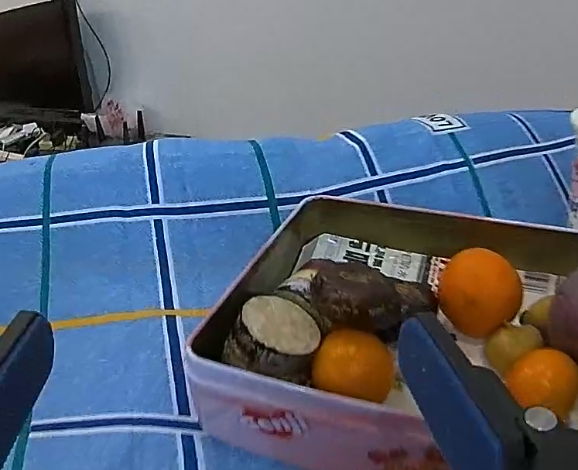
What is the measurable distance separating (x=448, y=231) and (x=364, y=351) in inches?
4.40

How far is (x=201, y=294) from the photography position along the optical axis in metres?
0.28

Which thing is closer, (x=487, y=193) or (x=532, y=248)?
(x=532, y=248)

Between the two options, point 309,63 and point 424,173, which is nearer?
point 424,173

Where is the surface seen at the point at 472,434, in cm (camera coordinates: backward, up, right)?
(-7.9, -3.8, 3.5)

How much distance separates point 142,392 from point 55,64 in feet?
5.68

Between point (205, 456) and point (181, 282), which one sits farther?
point (181, 282)

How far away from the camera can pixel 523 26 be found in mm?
1002

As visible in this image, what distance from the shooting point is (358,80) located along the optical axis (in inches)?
50.02

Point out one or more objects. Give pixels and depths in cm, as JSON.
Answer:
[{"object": "blue checked cloth", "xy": [80, 265], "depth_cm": 28.6}, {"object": "pink metal tin", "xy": [319, 427], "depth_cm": 16.4}]

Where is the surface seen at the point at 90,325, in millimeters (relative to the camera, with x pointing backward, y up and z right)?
(-256, -55, -113)

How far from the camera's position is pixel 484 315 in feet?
0.71

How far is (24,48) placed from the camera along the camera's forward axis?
5.244ft

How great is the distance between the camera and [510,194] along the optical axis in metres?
0.34

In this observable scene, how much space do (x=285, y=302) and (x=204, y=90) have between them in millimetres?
1411

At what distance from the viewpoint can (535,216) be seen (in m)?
0.33

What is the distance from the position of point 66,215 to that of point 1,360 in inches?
9.45

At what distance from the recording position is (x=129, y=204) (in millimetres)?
309
